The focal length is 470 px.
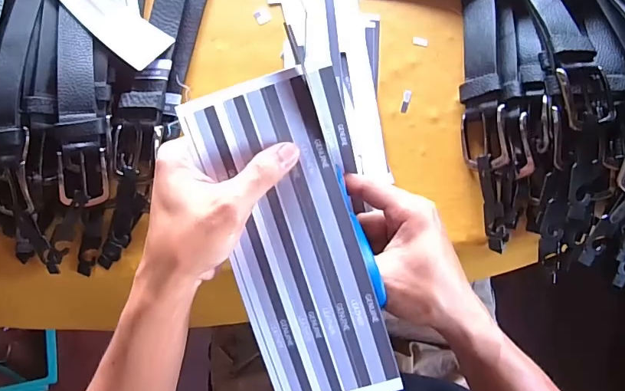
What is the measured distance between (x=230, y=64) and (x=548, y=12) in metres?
0.290

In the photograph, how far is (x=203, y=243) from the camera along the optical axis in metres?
0.262

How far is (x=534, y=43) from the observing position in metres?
0.384

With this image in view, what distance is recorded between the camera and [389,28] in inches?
16.26

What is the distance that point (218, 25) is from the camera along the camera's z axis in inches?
16.61

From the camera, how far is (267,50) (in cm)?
41.5

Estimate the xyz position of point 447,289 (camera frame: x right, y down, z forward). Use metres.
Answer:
(0.086, 0.061, 0.290)

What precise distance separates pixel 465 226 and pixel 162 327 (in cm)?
26.0

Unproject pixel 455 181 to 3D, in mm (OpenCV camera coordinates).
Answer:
(124, -11, 398)

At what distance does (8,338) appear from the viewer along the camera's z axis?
1.198 meters

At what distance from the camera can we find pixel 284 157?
284 mm

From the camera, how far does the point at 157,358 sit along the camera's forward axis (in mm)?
293

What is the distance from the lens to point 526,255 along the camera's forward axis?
15.53 inches

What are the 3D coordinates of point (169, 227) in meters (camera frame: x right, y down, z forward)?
(-0.082, 0.019, 0.263)
